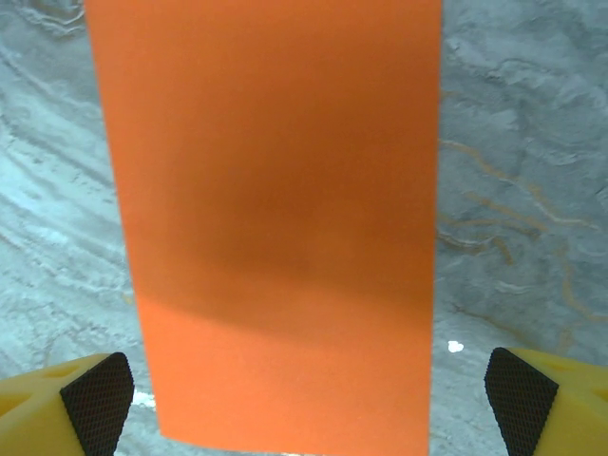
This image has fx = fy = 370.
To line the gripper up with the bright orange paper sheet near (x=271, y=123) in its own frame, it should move 1.0 cm to the left and 5.4 cm up.
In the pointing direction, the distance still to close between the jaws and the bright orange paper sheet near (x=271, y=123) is 3.7 cm.
